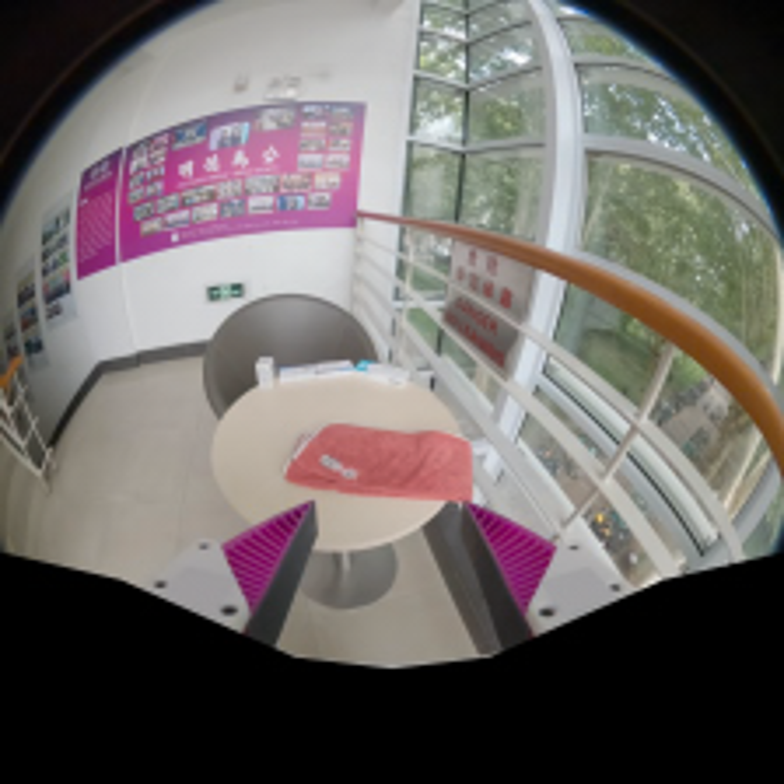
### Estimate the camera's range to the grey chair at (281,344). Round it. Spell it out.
one hundred forty-one centimetres

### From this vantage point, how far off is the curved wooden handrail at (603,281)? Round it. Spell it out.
forty-one centimetres

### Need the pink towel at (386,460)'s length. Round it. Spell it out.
thirty-six centimetres

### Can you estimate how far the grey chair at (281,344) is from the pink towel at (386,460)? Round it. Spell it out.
one hundred one centimetres

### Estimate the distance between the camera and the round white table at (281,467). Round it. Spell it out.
sixty centimetres

